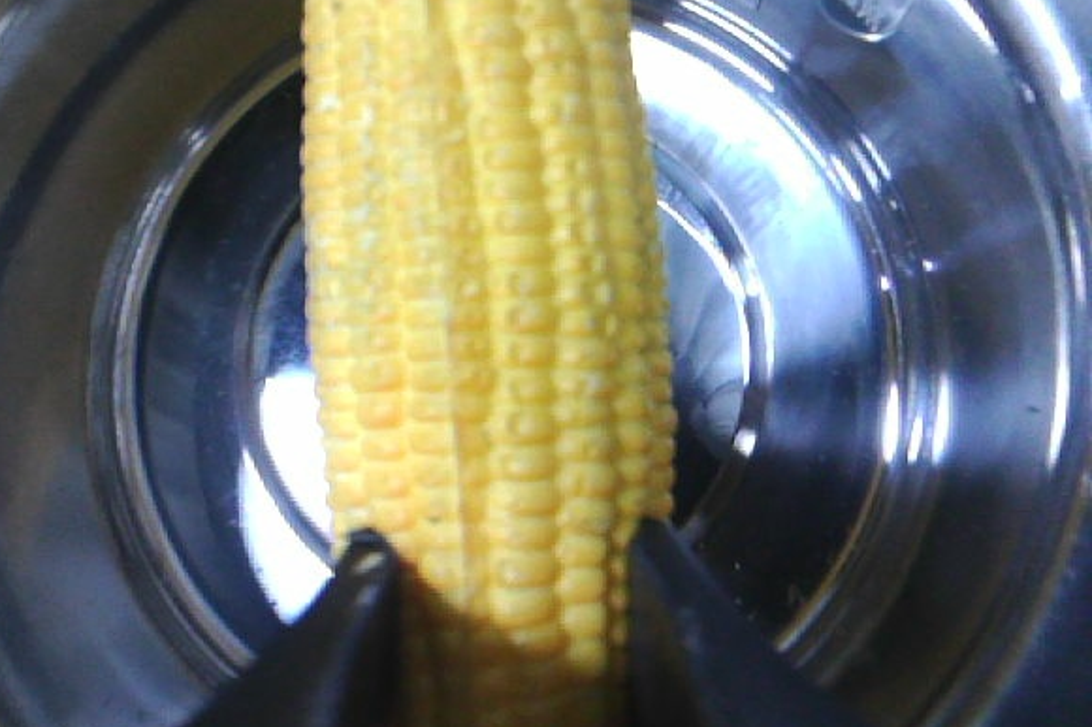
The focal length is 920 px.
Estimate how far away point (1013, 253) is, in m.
0.160
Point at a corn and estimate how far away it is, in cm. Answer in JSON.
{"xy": [486, 287], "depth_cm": 9.6}
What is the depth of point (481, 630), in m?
0.094
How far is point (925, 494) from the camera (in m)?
0.175
